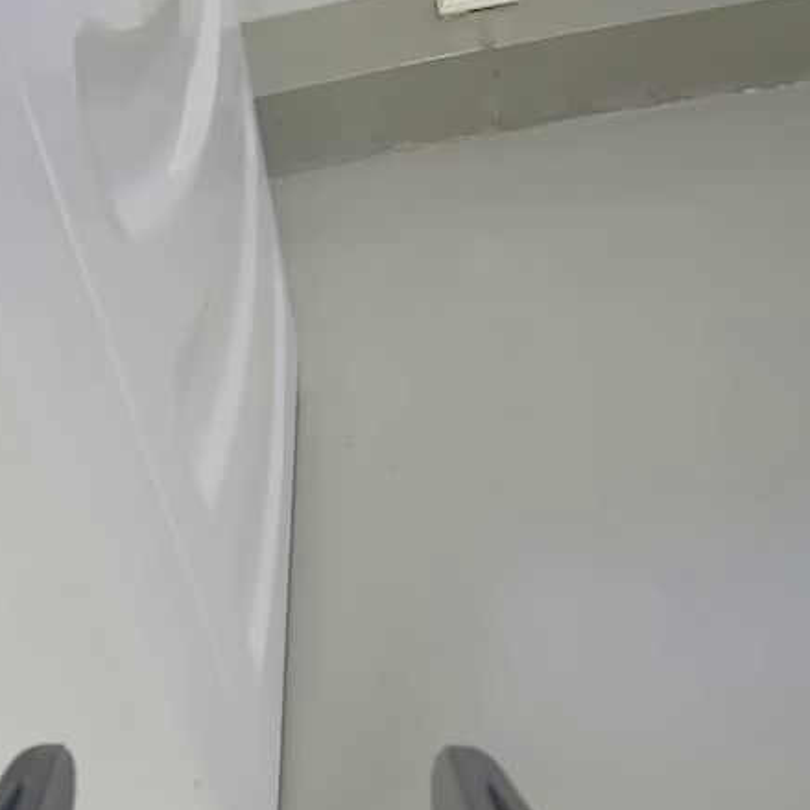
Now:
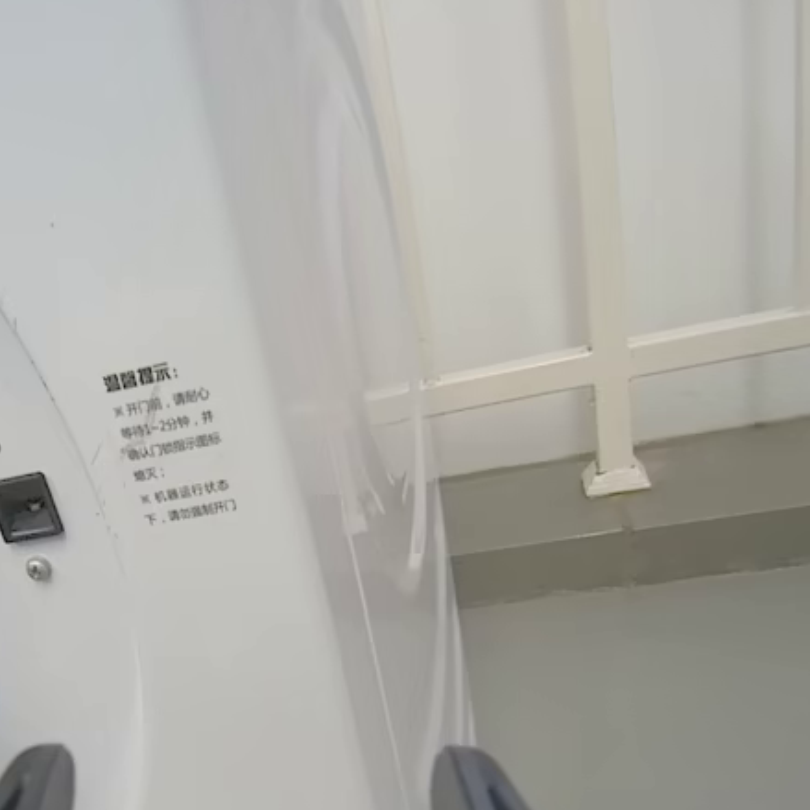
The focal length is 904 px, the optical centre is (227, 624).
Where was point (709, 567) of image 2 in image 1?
[582, 104]
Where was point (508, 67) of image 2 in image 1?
out of view
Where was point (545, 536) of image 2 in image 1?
[383, 66]
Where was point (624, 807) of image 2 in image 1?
[468, 383]
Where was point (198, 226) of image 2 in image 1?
out of view
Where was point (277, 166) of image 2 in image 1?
out of view
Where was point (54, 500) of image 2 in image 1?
out of view
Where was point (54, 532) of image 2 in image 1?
out of view
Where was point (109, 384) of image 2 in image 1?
out of view
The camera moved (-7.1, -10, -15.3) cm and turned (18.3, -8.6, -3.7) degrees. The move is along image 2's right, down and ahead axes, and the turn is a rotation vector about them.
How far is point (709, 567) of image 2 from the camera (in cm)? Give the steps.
Same point in image 1: (582, 104)
Lens distortion: too large to triangulate
Depth by eye ~ 90.2 cm
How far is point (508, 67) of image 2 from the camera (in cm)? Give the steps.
Same point in image 1: out of view, so can't triangulate
Depth by eye ~ 79.5 cm
